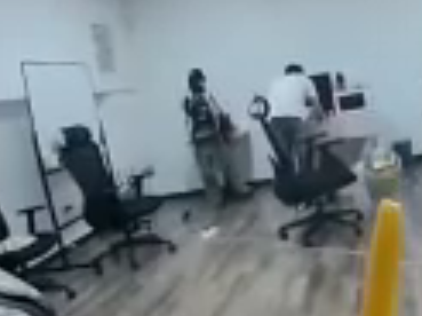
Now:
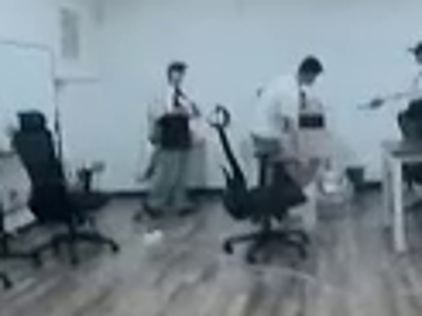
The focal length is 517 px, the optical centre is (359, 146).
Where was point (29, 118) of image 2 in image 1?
[73, 133]
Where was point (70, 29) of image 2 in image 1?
[102, 43]
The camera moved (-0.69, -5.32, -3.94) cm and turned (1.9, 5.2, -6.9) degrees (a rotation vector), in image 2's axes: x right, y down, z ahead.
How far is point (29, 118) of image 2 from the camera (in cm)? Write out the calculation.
Same point in image 1: (73, 133)
Lens distortion: too large to triangulate
Estimated depth ~ 377.9 cm
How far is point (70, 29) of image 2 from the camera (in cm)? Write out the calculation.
Same point in image 1: (102, 43)
Lens distortion: too large to triangulate
Estimated depth ~ 534.6 cm
